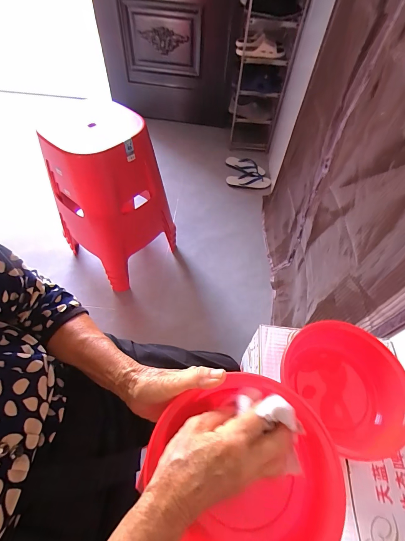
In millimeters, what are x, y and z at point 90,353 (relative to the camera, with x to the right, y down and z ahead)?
(-132, 97, 325)

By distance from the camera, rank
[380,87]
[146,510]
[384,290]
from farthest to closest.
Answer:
[380,87]
[384,290]
[146,510]

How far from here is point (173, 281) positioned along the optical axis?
121.5cm

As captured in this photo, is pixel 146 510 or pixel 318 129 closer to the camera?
pixel 146 510

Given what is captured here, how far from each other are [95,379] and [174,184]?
141.7 cm

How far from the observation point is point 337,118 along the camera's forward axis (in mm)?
764

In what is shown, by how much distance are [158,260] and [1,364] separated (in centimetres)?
99.5

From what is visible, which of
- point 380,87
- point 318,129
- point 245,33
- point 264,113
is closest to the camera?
point 380,87

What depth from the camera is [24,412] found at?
0.27m

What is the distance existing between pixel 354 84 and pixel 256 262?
0.76 meters

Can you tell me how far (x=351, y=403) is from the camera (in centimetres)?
39.9

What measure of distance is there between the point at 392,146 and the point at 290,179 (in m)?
0.87

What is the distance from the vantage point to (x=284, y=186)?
4.584 ft

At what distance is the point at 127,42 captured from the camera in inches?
64.71

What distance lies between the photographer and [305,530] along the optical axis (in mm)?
236

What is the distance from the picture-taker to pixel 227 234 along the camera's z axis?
139.6 cm

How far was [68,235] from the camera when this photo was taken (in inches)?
45.64

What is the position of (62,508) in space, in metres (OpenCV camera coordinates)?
(-0.150, 0.254, 0.296)

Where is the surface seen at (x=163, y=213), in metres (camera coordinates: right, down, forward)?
(-0.158, -0.233, 1.132)

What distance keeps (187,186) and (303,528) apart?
5.018ft

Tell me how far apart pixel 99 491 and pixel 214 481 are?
0.20 metres

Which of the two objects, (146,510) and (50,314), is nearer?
(146,510)

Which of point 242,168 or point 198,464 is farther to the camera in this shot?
point 242,168
